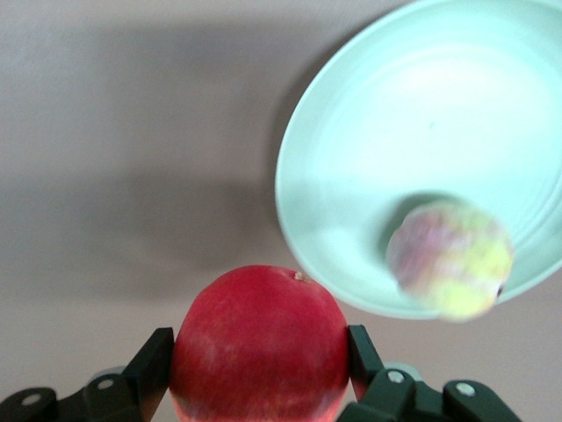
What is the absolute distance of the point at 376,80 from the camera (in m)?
0.214

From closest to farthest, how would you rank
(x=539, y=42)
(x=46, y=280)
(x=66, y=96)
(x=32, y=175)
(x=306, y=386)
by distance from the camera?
1. (x=306, y=386)
2. (x=539, y=42)
3. (x=66, y=96)
4. (x=32, y=175)
5. (x=46, y=280)

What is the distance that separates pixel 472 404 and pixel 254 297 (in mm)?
76

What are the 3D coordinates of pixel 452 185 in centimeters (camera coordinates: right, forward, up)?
(12.4, 24.7, 2.0)

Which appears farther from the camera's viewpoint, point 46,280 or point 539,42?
point 46,280

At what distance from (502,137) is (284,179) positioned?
0.151 metres

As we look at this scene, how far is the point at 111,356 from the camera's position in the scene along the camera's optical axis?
1.151 ft

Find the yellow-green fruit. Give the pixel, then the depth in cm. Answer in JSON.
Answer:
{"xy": [451, 258], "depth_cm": 20.4}

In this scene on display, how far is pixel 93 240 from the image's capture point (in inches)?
11.29

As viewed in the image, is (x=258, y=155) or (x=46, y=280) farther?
(x=46, y=280)

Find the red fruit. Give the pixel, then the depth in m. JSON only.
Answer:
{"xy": [260, 338], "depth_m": 0.117}

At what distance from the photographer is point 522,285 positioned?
0.834 ft

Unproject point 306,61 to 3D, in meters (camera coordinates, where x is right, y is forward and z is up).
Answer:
(0.015, 0.216, 0.097)

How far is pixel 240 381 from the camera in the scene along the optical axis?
112 millimetres

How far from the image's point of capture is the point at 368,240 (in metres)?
0.271

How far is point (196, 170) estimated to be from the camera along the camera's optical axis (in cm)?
25.4

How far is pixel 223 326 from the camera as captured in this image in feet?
0.401

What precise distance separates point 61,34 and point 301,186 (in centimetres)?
18.5

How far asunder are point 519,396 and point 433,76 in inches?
13.51
